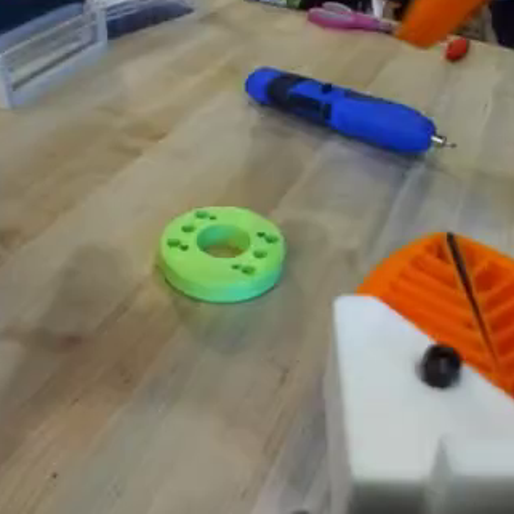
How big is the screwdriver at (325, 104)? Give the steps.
True span ≈ 22.9 cm
Endpoints: (246, 79), (454, 145)
Apparent span = √((454 − 246)² + (145 − 79)²) = 218 px
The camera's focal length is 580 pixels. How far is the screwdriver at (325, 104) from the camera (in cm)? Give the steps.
Depth = focal length × true span ÷ apparent span = 580 × 22.9 ÷ 218 = 60.9 cm
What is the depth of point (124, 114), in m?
0.579
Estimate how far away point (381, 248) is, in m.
0.459
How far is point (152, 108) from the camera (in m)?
0.599
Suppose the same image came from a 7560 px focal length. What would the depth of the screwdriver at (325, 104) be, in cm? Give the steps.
Depth = focal length × true span ÷ apparent span = 7560 × 22.9 ÷ 218 = 794.1 cm
